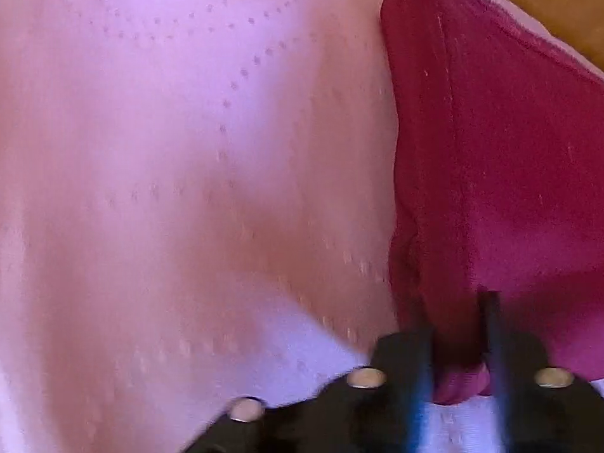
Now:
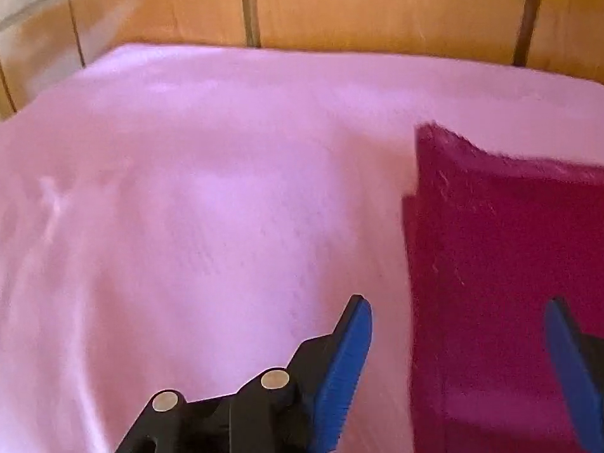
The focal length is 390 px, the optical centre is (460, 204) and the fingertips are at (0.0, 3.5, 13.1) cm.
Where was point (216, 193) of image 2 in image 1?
out of view
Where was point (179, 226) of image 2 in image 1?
out of view
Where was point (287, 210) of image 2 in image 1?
out of view
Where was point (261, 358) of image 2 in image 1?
[172, 153]
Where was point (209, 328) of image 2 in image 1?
[107, 101]
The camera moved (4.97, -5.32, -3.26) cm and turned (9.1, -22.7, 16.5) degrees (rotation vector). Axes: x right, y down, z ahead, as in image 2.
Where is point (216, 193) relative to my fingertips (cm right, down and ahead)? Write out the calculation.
In image 1: out of view, so can't triangulate
Depth by eye: about 23.2 cm
Right of the camera: about -17.0 cm
Down from the camera: about -0.8 cm
Offset = (right, down, depth) - fingertips = (-17.0, -0.8, 23.2) - (0.0, 3.5, 13.1) = (-17.0, -4.3, 10.1) cm
Would the fingertips close on that exact spot? no
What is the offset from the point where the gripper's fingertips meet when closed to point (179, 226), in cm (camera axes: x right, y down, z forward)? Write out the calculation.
In image 1: out of view, so can't triangulate
Depth by eye: about 20.6 cm
Right of the camera: about -18.4 cm
Down from the camera: about 1.4 cm
Offset = (right, down, depth) - fingertips = (-18.4, 1.4, 20.6) - (0.0, 3.5, 13.1) = (-18.4, -2.1, 7.5) cm
Would the fingertips close on that exact spot? no
